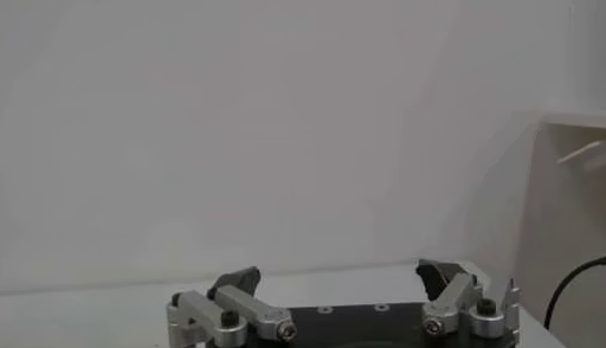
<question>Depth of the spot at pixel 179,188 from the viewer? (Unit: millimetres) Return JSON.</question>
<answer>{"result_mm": 555}</answer>
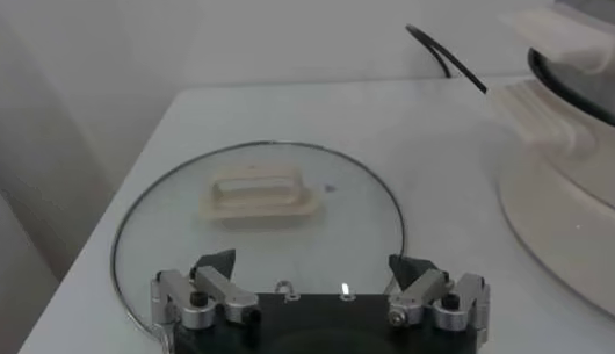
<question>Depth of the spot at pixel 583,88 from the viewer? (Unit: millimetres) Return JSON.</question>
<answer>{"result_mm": 262}</answer>
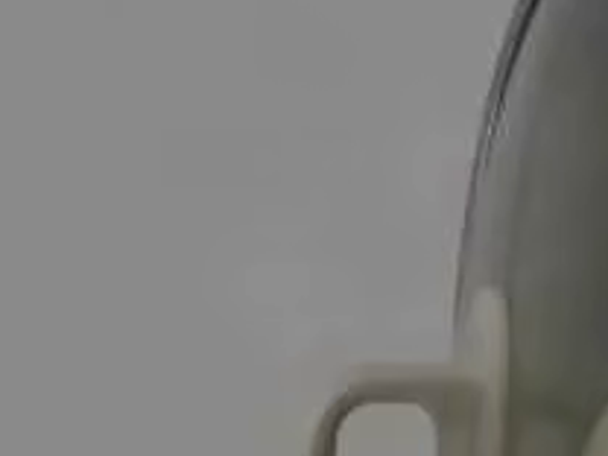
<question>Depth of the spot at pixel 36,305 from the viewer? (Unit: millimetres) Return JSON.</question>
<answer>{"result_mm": 541}</answer>
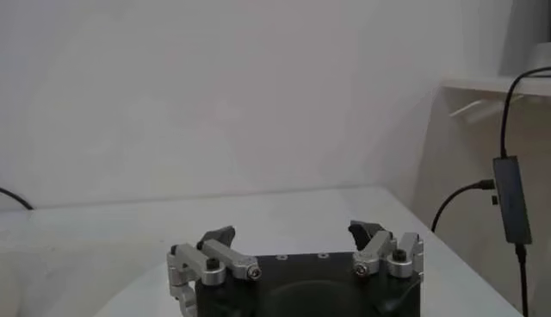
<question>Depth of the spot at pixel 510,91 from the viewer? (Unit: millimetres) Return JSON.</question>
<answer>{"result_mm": 369}</answer>
